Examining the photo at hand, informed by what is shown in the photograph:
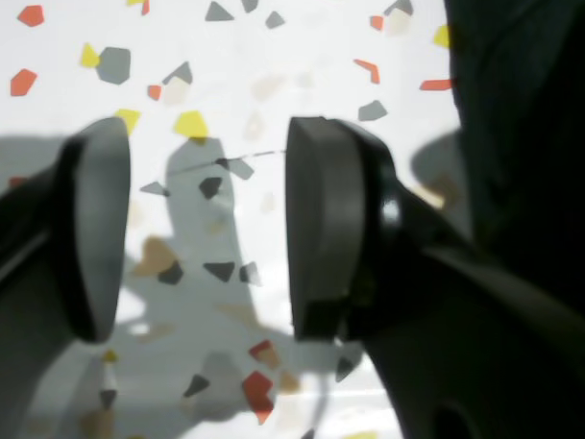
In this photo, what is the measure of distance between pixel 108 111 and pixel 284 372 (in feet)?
0.353

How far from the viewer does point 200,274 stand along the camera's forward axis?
174 mm

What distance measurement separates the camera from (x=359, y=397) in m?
0.175

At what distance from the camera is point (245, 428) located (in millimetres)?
170

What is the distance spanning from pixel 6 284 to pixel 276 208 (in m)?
0.116

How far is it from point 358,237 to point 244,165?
101mm

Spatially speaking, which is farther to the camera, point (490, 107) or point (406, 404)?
point (490, 107)

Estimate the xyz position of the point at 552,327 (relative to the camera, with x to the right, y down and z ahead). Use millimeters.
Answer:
(30, 12, 66)

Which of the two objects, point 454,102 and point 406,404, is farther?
point 454,102

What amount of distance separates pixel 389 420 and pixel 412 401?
96 mm

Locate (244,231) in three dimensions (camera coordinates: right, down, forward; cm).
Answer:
(-1.7, 0.4, 17.8)

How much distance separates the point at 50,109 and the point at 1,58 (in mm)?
27

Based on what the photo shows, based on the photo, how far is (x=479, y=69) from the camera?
18.8cm

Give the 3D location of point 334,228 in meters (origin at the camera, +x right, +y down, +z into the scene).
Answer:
(0.006, 0.001, 0.085)

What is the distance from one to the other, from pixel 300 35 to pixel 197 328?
0.110m

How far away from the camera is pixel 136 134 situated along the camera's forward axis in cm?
17.8

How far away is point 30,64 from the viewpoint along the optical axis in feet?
0.573

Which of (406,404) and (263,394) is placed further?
(263,394)

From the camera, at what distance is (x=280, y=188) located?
18.1 cm

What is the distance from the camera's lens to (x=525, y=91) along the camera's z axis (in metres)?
0.186

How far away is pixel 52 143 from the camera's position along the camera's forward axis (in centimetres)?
17.3
